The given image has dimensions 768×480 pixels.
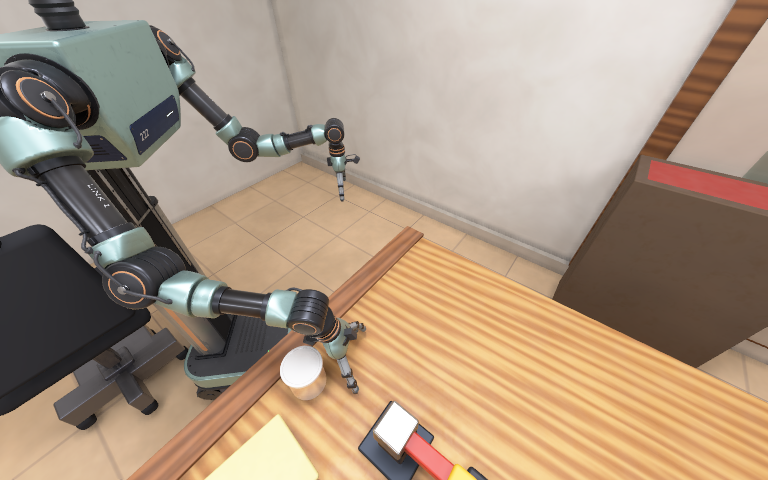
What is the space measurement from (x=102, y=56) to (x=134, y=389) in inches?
53.87

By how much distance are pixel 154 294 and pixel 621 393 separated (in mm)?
1035

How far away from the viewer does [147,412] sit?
1.311m

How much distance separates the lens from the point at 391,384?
0.704 metres

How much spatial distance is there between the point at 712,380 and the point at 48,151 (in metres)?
1.443

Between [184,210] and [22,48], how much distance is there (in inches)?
87.62

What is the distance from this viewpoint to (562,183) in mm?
1671

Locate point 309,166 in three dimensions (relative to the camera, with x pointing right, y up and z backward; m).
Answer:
(-0.804, 0.793, -3.076)

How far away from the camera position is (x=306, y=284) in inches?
74.63

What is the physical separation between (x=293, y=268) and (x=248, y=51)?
180.0cm

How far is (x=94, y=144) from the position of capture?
58.7 centimetres

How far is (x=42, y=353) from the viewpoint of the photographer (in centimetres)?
90.4

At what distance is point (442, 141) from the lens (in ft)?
6.585

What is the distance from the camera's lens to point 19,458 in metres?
1.219

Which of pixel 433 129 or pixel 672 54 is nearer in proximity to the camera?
pixel 672 54

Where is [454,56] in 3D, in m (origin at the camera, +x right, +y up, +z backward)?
(0.410, 1.068, -1.658)

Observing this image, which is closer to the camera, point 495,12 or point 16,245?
point 16,245

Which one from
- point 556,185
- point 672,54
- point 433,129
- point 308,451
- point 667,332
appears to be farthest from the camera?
point 433,129

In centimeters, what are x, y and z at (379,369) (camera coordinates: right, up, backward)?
(-1.2, -33.2, -73.1)

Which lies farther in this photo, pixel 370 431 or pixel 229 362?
pixel 229 362

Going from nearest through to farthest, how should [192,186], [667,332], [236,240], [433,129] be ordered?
[667,332], [433,129], [236,240], [192,186]

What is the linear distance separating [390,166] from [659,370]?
2.075 m

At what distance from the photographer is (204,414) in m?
0.650
